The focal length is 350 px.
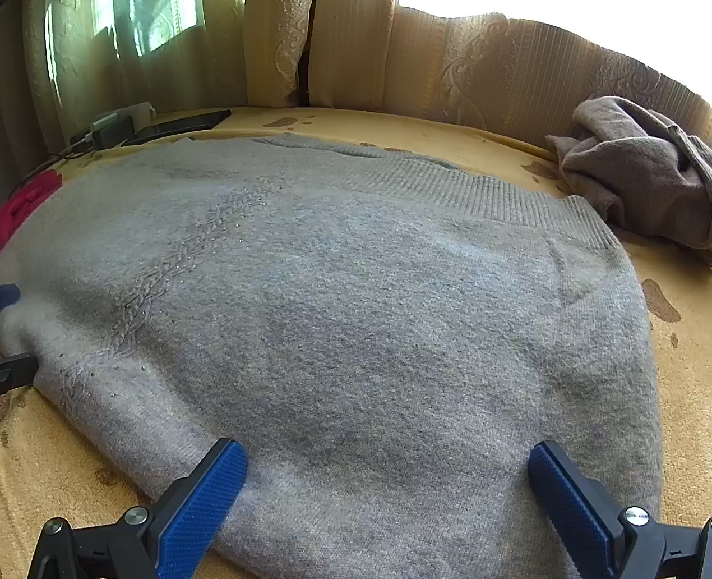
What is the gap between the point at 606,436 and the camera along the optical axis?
0.084 meters

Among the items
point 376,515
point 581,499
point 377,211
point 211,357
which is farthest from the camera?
point 377,211

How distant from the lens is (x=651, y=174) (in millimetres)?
178

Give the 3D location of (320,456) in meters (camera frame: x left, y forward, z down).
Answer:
(0.012, 0.096, 0.050)

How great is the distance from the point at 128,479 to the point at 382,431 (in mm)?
101

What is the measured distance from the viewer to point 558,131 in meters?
0.331

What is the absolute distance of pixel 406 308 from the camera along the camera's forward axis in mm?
130

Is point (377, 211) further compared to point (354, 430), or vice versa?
point (377, 211)

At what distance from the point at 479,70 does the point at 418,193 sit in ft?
0.848

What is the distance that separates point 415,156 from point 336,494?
0.830ft

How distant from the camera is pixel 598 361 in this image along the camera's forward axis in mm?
104

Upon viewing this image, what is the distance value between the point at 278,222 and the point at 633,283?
190 mm

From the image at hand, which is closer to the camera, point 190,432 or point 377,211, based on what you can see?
point 190,432

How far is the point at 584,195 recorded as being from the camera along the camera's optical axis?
217 mm

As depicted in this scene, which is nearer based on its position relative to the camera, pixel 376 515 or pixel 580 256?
pixel 376 515

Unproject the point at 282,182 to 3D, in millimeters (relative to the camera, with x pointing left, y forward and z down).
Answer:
(51, 224, -74)

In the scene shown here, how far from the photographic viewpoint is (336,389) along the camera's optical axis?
10.9 centimetres

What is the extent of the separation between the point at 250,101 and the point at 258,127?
127mm

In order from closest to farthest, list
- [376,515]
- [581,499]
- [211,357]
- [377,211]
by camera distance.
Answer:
[581,499] → [376,515] → [211,357] → [377,211]

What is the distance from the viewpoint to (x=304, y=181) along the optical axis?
225 mm

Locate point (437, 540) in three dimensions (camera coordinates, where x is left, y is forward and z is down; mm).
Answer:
(-22, 74, 68)

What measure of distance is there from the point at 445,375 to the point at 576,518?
0.064 m

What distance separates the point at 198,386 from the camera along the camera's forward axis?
0.366 feet
